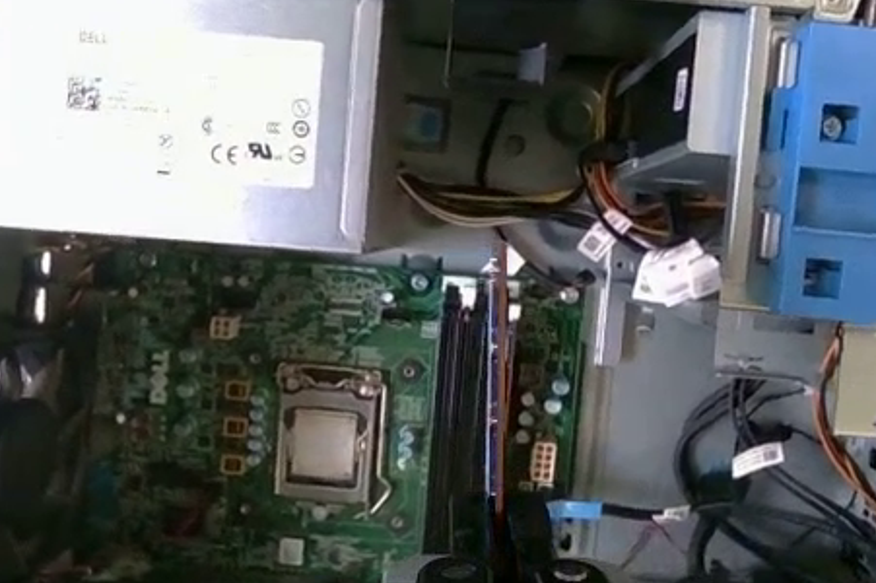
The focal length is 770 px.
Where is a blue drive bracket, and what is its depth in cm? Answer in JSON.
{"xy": [847, 160], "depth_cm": 21.1}
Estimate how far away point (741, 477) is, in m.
0.366
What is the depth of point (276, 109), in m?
0.224
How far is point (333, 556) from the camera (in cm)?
37.9
